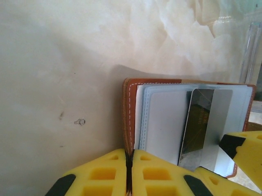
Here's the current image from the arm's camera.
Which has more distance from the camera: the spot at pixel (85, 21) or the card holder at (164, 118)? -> The card holder at (164, 118).
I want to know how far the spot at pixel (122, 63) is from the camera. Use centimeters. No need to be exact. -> About 9cm.
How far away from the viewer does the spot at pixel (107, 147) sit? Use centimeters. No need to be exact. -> About 9cm.
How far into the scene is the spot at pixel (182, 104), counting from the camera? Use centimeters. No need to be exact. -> About 11cm.
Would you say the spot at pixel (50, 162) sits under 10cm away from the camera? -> Yes.
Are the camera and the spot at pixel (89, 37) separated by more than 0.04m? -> Yes.
